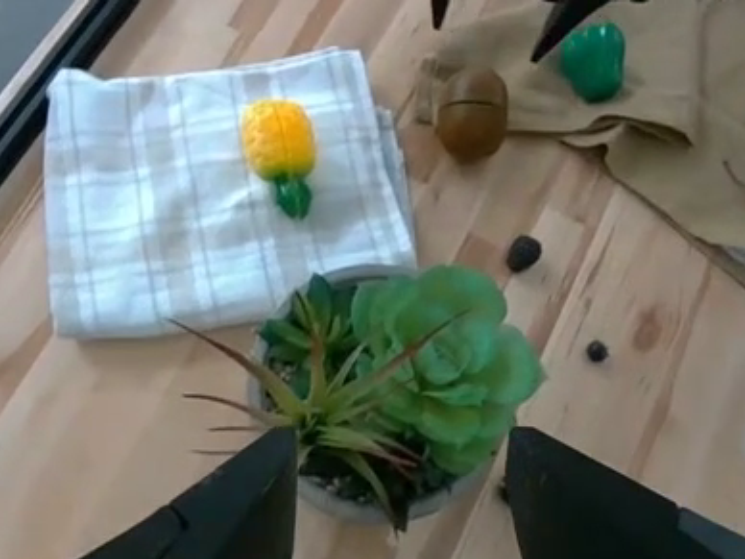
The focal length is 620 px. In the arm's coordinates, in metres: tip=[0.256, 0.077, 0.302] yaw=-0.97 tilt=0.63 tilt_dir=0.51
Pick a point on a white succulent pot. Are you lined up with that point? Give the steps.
White succulent pot: at (360, 511)
Spot straight below the gripper: (352, 503)
Gap right in the image ≈ 0.004 m
Gap up in the image ≈ -0.004 m
Image right, in the arm's axes = (cos(yaw), sin(yaw)) = (cos(-0.97), sin(-0.97)) = (0.565, -0.825)
Image up, in the arm's axes = (-sin(yaw), cos(yaw)) = (0.825, 0.565)
Move = gap right · image right + gap up · image up = 0.004 · (0.565, -0.825) + (-0.004) · (0.825, 0.565) = (-0.001, -0.006) m
Goal = tip + move = (0.256, 0.077) + (-0.001, -0.006) = (0.255, 0.071) m
Length of the move = √((-0.001)² + (-0.006)²) = 0.006 m
Lined up (within 0.02 m)? 0.006 < 0.02, so yes
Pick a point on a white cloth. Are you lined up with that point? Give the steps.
White cloth: at (175, 246)
Spot straight below the gripper: (352, 503)
Gap right in the image ≈ -0.116 m
Gap up in the image ≈ 0.175 m
Image right, in the arm's axes = (cos(yaw), sin(yaw)) = (cos(-0.97), sin(-0.97)) = (0.565, -0.825)
Image up, in the arm's axes = (-sin(yaw), cos(yaw)) = (0.825, 0.565)
Move = gap right · image right + gap up · image up = -0.116 · (0.565, -0.825) + 0.175 · (0.825, 0.565) = (0.079, 0.195) m
Goal = tip + move = (0.256, 0.077) + (0.079, 0.195) = (0.335, 0.272) m
Length of the move = √(0.079² + 0.195²) = 0.210 m
Lined up (within 0.02 m)? 0.210 ≥ 0.02, so no
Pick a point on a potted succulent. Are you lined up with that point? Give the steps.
Potted succulent: at (388, 364)
Spot straight below the gripper: (352, 503)
Gap right in the image ≈ 0.012 m
Gap up in the image ≈ 0.055 m
Image right, in the arm's axes = (cos(yaw), sin(yaw)) = (cos(-0.97), sin(-0.97)) = (0.565, -0.825)
Image up, in the arm's axes = (-sin(yaw), cos(yaw)) = (0.825, 0.565)
Move = gap right · image right + gap up · image up = 0.012 · (0.565, -0.825) + 0.055 · (0.825, 0.565) = (0.052, 0.021) m
Goal = tip + move = (0.256, 0.077) + (0.052, 0.021) = (0.308, 0.098) m
Length of the move = √(0.052² + 0.021²) = 0.056 m
Lined up (within 0.02 m)? 0.056 ≥ 0.02, so no
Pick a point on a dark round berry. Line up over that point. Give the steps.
Dark round berry: at (527, 246)
Spot straight below the gripper: (352, 503)
Gap right in the image ≈ 0.132 m
Gap up in the image ≈ 0.185 m
Image right, in the arm's axes = (cos(yaw), sin(yaw)) = (cos(-0.97), sin(-0.97)) = (0.565, -0.825)
Image up, in the arm's axes = (-sin(yaw), cos(yaw)) = (0.825, 0.565)
Move = gap right · image right + gap up · image up = 0.132 · (0.565, -0.825) + 0.185 · (0.825, 0.565) = (0.227, -0.004) m
Goal = tip + move = (0.256, 0.077) + (0.227, -0.004) = (0.483, 0.073) m
Length of the move = √(0.227² + (-0.004)²) = 0.227 m
Lined up already (within 0.02 m)? 0.227 ≥ 0.02, so no
